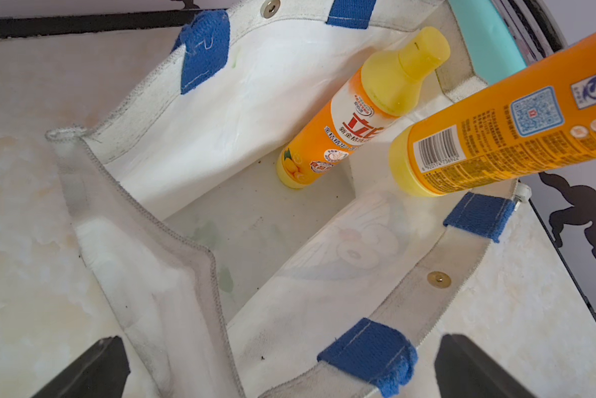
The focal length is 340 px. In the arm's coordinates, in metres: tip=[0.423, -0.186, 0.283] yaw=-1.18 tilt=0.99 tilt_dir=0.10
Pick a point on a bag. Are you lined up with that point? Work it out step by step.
Bag: pixel (343, 251)
Spot straight below the gripper: (166, 348)
Gap right in the picture ≈ 0.103 m
Gap up in the picture ≈ 0.063 m
Picture right, in the arm's axes = (cos(yaw), sin(yaw)) = (cos(-1.18), sin(-1.18)) = (0.381, -0.925)
Picture up, in the arm's axes = (-sin(yaw), cos(yaw)) = (0.925, 0.381)
Move = gap right · picture right + gap up · picture up = 0.103 · (0.381, -0.925) + 0.063 · (0.925, 0.381) = (0.098, -0.071) m
Target = tip + move = (0.423, -0.186) + (0.098, -0.071) = (0.521, -0.257) m
Distance to move = √(0.098² + (-0.071)²) = 0.121 m
Lined up (within 0.02 m)? 0.121 ≥ 0.02, so no
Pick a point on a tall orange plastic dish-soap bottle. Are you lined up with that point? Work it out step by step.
Tall orange plastic dish-soap bottle: pixel (377, 95)
Spot straight below the gripper: (166, 348)
Gap right in the picture ≈ 0.119 m
Gap up in the picture ≈ 0.171 m
Picture right, in the arm's axes = (cos(yaw), sin(yaw)) = (cos(-1.18), sin(-1.18)) = (0.381, -0.925)
Picture up, in the arm's axes = (-sin(yaw), cos(yaw)) = (0.925, 0.381)
Move = gap right · picture right + gap up · picture up = 0.119 · (0.381, -0.925) + 0.171 · (0.925, 0.381) = (0.204, -0.045) m
Target = tip + move = (0.423, -0.186) + (0.204, -0.045) = (0.627, -0.231) m
Distance to move = √(0.204² + (-0.045)²) = 0.209 m
Lined up (within 0.02 m)? 0.209 ≥ 0.02, so no
